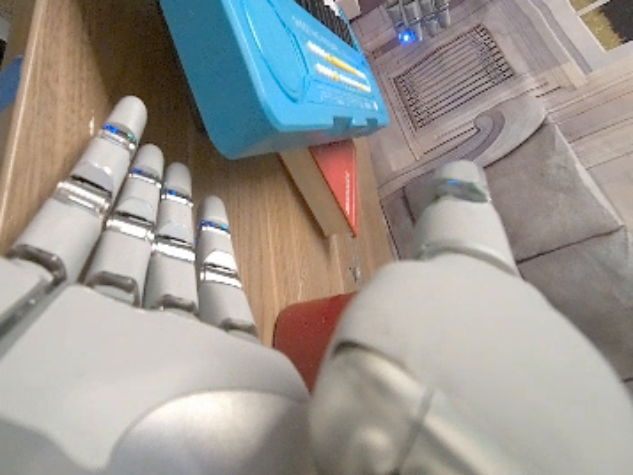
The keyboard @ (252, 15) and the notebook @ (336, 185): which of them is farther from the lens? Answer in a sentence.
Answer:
The notebook lies farther out.
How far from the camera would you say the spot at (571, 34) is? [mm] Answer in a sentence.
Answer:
Its depth is about 790 millimetres.
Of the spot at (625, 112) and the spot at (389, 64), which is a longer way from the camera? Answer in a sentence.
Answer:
The spot at (389, 64) is deeper.
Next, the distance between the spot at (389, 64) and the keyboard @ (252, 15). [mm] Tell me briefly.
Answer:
828 millimetres
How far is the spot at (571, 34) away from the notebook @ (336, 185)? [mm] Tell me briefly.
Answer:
Just about 618 millimetres.
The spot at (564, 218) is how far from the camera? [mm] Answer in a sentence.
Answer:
That's 722 millimetres.
